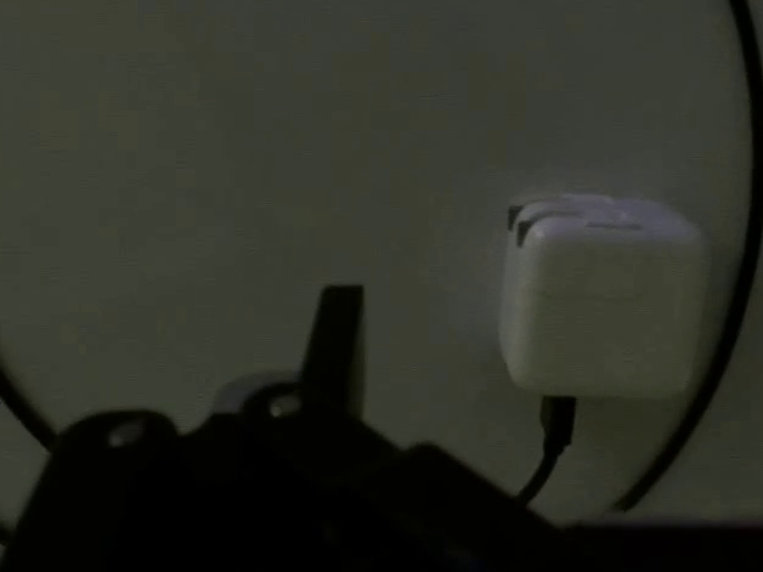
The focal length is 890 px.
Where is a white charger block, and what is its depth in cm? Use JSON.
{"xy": [608, 255], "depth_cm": 22.4}
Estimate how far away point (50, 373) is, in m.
0.241
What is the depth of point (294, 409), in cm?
11.4
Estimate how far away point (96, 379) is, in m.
0.242
